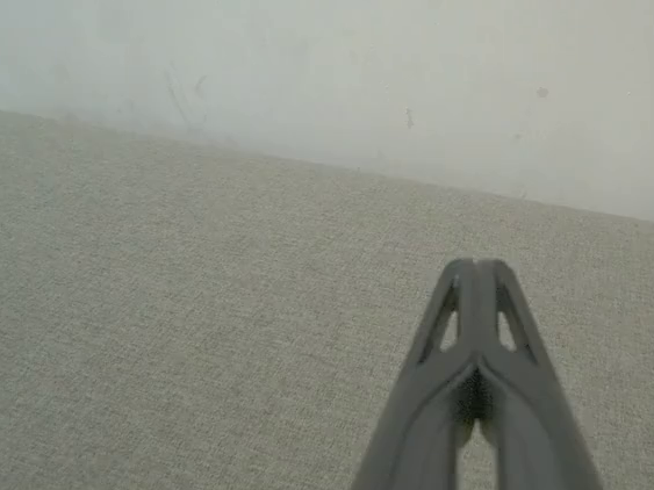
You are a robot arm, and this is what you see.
<question>closer one? the point at (115,381) / the point at (148,200)</question>
<answer>the point at (115,381)</answer>
<question>Give the depth of the point at (637,274) relative to the camera. Give it in inches.</question>
<answer>12.9 inches</answer>
<question>Kindly provide the distance between the point at (150,156) and the point at (205,58). Give it in inches.</question>
<answer>6.6 inches</answer>
<question>What depth does the camera see the point at (629,145) at? Give it in inches.</question>
<answer>18.2 inches</answer>
<question>How far does the camera sit from the point at (205,58)? Give it in inches.</question>
<answer>24.1 inches</answer>
<question>the point at (536,84) further than 30 inches from cam
(Y/N)</question>
<answer>N</answer>
<question>From the camera, how far is the point at (150,156)? Give it in inches.</question>
<answer>19.4 inches</answer>
